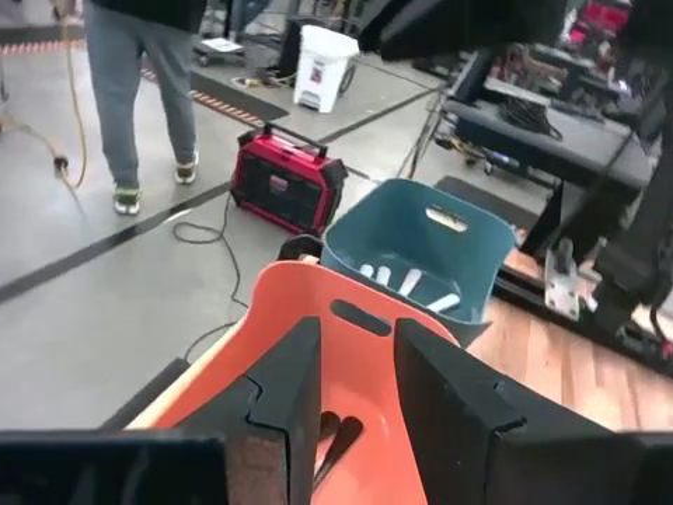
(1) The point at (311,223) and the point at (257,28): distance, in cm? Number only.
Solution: 344.0
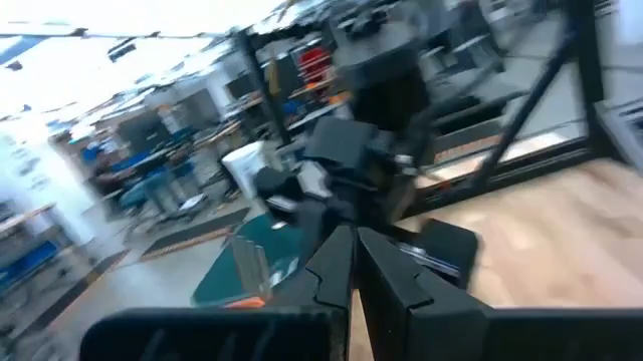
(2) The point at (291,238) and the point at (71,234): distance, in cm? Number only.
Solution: 481.4
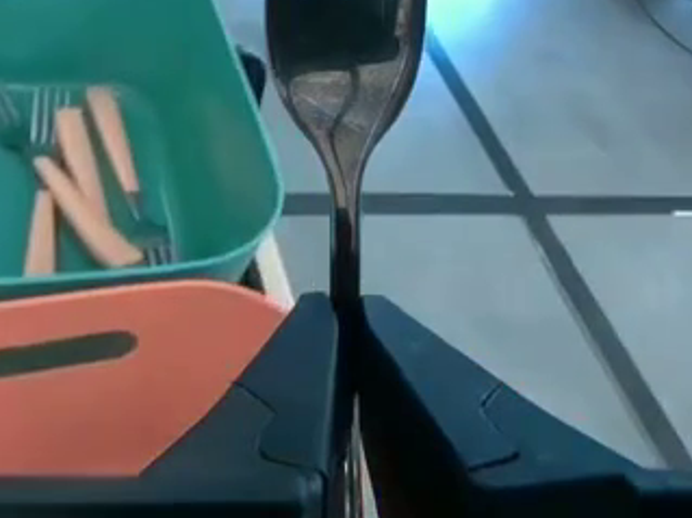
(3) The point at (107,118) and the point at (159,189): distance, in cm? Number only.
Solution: 7.1
